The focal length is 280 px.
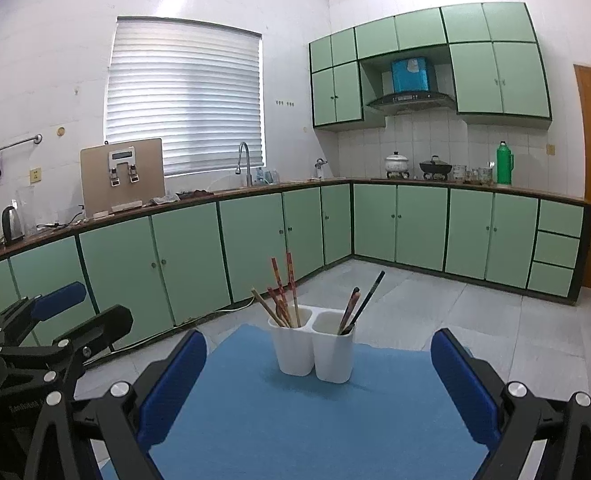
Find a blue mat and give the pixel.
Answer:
[318, 447]

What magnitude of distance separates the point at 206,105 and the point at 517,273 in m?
2.75

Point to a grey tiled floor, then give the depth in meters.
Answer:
(497, 322), 1.274 meters

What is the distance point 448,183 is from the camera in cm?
181.9

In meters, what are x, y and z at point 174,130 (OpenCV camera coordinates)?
(-0.942, -0.843, 1.849)

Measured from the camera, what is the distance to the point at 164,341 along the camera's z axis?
4.698 feet

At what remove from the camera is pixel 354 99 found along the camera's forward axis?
235.1cm

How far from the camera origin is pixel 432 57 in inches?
72.36

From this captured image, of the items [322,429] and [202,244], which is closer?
[322,429]

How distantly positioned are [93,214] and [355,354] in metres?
1.55

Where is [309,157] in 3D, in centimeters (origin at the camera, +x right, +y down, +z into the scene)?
(14.1, -87.8, 281.9)

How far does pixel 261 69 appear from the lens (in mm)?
2241

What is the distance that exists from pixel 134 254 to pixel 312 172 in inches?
81.01

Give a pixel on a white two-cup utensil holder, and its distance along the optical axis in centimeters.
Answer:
[314, 345], 44.0 centimeters

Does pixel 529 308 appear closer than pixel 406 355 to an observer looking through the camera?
No

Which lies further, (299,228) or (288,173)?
(288,173)

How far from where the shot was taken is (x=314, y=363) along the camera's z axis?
0.48 metres

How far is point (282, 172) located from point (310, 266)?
98.0 cm

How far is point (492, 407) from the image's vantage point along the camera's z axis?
5.9 centimetres

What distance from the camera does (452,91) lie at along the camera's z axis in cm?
199.6
